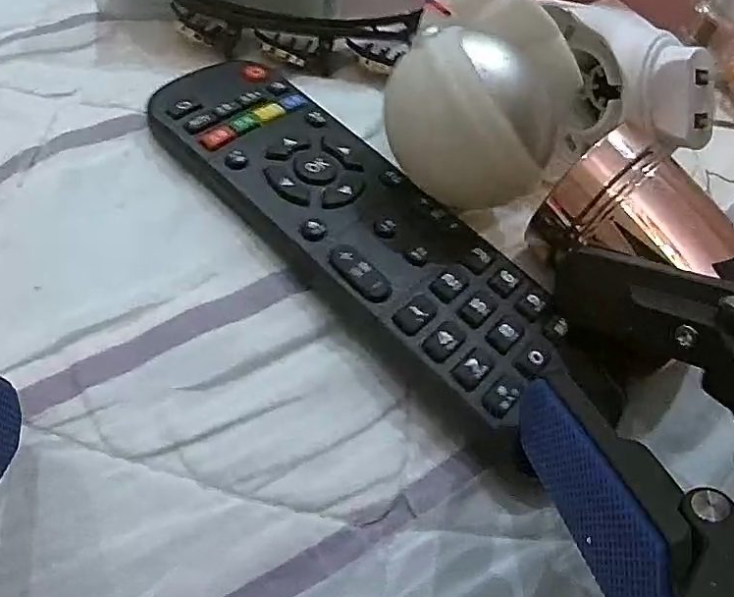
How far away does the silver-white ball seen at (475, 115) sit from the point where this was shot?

The depth is 13.2 centimeters.

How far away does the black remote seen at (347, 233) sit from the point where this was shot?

The depth is 14.3 centimeters.

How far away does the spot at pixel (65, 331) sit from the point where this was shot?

The depth is 12.6 centimeters.

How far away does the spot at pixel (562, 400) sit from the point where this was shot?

The depth is 10.5 centimeters.

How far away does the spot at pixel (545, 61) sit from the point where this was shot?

The depth is 14.6 centimeters.

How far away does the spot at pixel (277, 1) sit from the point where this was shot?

The depth is 18.3 centimeters.

